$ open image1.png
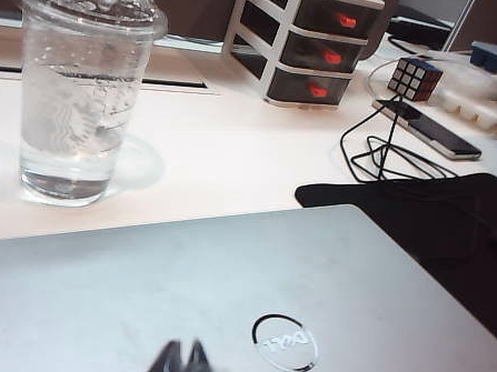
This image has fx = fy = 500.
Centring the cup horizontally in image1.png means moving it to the right.
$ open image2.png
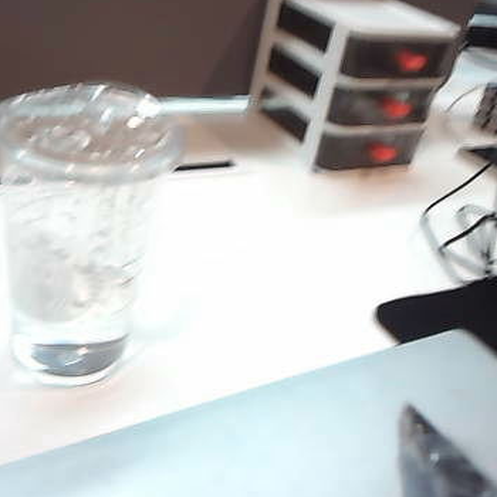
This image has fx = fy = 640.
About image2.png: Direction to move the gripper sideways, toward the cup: left.
